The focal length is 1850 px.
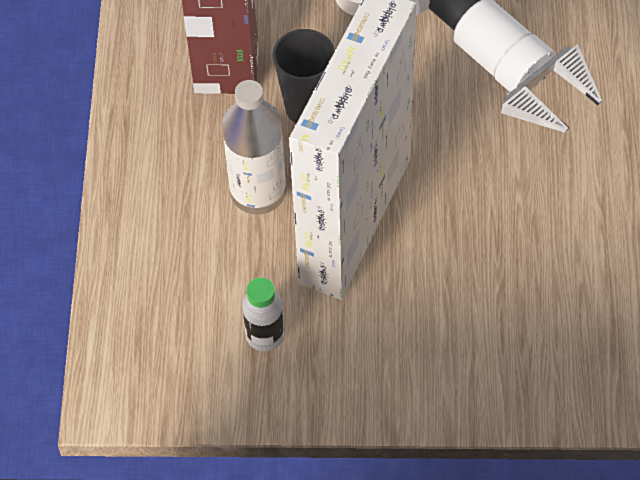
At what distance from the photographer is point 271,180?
2.09 m

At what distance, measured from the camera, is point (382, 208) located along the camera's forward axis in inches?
83.37

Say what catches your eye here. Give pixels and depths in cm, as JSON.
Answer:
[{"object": "bottle", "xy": [263, 315], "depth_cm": 198.3}, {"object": "box", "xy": [353, 144], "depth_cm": 187.0}]

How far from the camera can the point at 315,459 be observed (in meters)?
2.87

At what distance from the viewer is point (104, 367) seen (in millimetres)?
2043

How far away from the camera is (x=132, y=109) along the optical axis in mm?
2218

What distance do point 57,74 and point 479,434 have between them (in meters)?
1.50

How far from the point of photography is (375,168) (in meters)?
2.01

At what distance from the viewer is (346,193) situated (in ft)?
6.29

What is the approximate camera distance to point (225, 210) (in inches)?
84.37

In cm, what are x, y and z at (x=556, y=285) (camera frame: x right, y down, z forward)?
(26.6, 5.1, 208.3)

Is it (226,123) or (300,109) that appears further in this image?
(300,109)

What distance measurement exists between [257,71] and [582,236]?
0.45 m

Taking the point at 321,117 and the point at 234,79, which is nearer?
the point at 321,117

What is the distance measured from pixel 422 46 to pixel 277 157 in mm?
298

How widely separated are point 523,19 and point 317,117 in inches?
20.43

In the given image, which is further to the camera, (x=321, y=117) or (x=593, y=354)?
(x=593, y=354)

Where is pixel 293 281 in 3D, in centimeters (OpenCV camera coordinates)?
(-3.0, 4.7, 209.3)
